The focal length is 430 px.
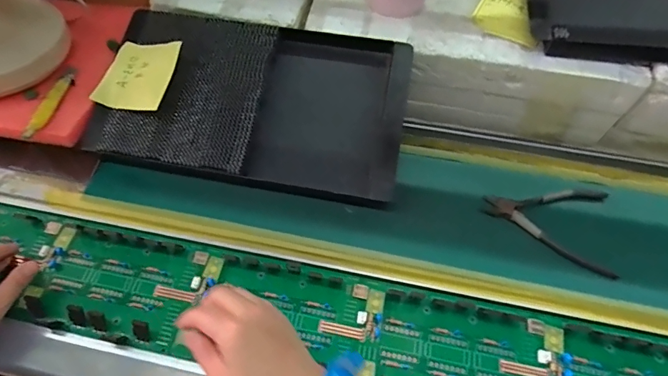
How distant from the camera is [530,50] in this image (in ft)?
1.960

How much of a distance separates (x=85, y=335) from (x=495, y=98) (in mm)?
589

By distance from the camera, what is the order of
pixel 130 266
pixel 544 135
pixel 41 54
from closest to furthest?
pixel 130 266
pixel 41 54
pixel 544 135

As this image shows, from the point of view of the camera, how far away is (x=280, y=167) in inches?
19.86

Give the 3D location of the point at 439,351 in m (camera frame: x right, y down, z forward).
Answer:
(0.103, 0.161, 0.427)

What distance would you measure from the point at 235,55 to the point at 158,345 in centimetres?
35.5

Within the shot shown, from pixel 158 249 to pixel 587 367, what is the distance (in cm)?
45.1

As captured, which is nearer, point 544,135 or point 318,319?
point 318,319

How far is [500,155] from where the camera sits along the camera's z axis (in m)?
0.564

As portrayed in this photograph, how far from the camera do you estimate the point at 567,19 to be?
0.599m

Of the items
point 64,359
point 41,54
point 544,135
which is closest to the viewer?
point 64,359

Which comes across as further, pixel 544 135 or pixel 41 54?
pixel 544 135

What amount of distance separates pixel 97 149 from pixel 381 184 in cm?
33.6

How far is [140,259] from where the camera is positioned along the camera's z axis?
462 mm

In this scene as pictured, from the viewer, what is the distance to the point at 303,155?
0.512 metres

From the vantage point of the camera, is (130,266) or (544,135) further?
(544,135)

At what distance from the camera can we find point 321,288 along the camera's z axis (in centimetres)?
45.5

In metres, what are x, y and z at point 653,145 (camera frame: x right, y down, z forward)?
(0.456, -0.060, 0.656)

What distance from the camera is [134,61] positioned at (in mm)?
530

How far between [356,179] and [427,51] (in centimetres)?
21.6

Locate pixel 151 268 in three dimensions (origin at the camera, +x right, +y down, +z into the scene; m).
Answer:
(-0.200, 0.088, 0.456)

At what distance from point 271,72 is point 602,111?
0.453 metres

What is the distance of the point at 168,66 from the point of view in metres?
0.507
